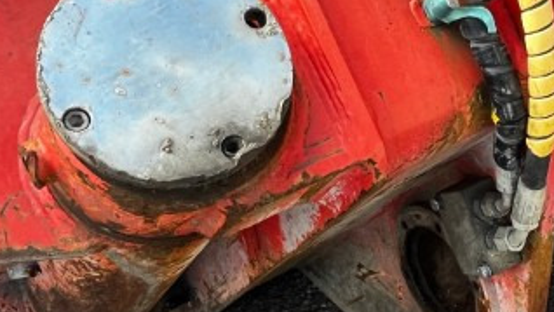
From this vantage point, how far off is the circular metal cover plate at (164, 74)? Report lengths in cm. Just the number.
107.5
